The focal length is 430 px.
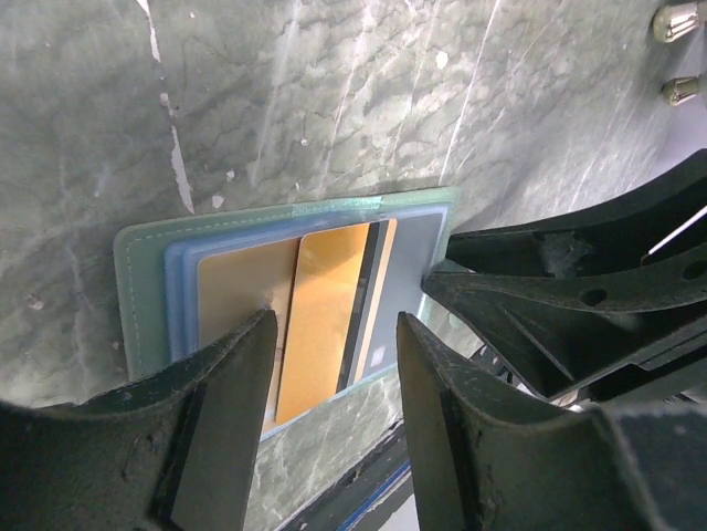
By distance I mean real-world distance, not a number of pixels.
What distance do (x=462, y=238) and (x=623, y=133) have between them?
274 millimetres

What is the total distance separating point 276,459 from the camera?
0.211 meters

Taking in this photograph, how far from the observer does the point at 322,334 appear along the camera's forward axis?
181 millimetres

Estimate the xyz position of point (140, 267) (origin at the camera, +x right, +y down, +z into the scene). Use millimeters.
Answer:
(-59, 0, 119)

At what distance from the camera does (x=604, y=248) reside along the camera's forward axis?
0.196 m

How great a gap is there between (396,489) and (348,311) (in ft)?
0.692

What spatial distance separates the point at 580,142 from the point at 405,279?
213 millimetres

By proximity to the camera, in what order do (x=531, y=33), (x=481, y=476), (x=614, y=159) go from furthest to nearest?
1. (x=614, y=159)
2. (x=531, y=33)
3. (x=481, y=476)

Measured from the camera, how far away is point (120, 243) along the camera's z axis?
114 millimetres

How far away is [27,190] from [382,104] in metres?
0.118

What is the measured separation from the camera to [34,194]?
0.098 meters

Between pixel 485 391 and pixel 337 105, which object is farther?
pixel 337 105

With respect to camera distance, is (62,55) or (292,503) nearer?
(62,55)

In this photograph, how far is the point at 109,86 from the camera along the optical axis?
10.0cm

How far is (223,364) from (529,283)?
0.136 m

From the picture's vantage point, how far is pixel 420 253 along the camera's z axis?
0.687 ft

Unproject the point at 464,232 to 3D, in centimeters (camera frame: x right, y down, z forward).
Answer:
(6.0, -1.9, 23.2)

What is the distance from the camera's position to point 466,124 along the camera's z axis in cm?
20.9

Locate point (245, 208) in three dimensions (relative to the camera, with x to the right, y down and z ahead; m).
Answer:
(-0.035, -0.019, 0.140)

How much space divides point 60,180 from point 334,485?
0.232 m

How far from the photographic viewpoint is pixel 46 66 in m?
0.091

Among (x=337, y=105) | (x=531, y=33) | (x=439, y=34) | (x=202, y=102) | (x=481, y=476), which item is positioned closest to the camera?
(x=481, y=476)

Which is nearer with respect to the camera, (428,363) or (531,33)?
(428,363)
